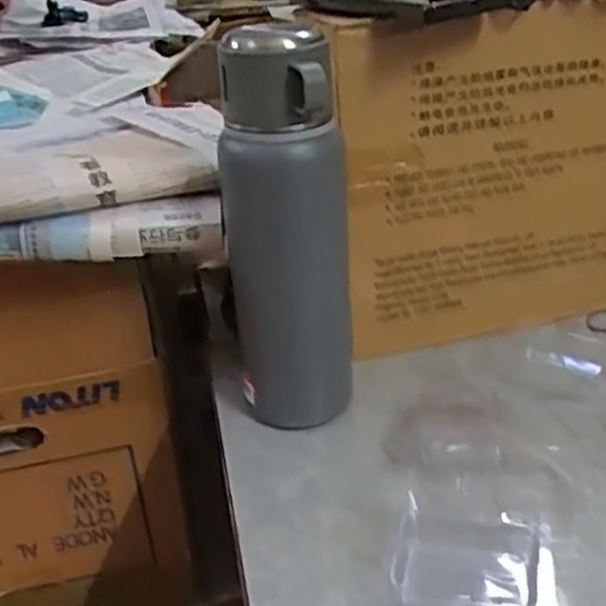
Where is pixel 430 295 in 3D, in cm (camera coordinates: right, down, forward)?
(10.7, -0.6, 62.7)

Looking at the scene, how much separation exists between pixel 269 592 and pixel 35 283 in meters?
0.310

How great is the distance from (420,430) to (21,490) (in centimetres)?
40.1

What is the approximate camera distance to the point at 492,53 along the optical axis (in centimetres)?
54.1

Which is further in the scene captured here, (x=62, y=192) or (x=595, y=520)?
(x=62, y=192)

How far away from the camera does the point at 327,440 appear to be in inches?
21.59

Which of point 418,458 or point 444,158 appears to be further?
point 444,158

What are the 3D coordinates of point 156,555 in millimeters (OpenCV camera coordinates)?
(-163, 281, 846)

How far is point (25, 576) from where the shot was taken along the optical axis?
75.9 cm

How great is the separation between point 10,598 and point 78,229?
1.443 ft

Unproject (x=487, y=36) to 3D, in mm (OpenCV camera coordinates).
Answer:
(131, -189, 529)

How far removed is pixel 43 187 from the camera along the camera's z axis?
0.517 meters

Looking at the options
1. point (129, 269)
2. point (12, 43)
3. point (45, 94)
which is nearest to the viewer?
point (129, 269)

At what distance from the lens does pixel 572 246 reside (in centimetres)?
63.9

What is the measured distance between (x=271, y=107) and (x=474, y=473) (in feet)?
0.874

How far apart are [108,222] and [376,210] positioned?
198 mm

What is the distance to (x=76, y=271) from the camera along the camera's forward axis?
0.607 metres

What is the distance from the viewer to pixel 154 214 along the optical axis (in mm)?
540

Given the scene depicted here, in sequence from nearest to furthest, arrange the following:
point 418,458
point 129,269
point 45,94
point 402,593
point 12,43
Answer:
point 402,593 → point 418,458 → point 129,269 → point 45,94 → point 12,43

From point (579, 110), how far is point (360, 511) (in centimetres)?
35.2

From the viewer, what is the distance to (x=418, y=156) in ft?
1.862

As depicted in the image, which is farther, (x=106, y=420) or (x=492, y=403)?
(x=106, y=420)

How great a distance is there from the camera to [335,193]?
479mm
